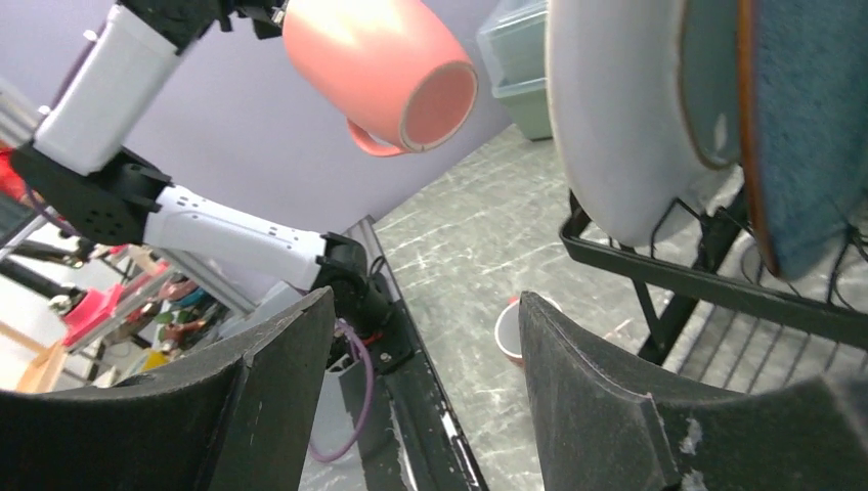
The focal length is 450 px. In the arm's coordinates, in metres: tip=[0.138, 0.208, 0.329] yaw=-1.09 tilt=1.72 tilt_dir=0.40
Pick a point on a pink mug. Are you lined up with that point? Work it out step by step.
Pink mug: pixel (375, 51)
Going straight down, the gripper lands: below the picture
Offset right in the picture ≈ -0.006 m
Offset up in the picture ≈ 0.135 m
Picture right, in the arm's axes = (cos(yaw), sin(yaw)) = (cos(-1.09), sin(-1.09)) = (0.462, -0.887)
Picture up, in the arm's axes = (-sin(yaw), cos(yaw)) = (0.887, 0.462)
Move = offset right * picture right + offset up * picture up = -0.006 * (0.462, -0.887) + 0.135 * (0.887, 0.462) = (0.117, 0.068) m
New position = tip + move = (0.138, 0.208) + (0.117, 0.068) = (0.255, 0.276) m
Distance to move = sqrt(0.117^2 + 0.068^2) = 0.135 m
Lined up (within 0.02 m)? 0.135 >= 0.02, so no
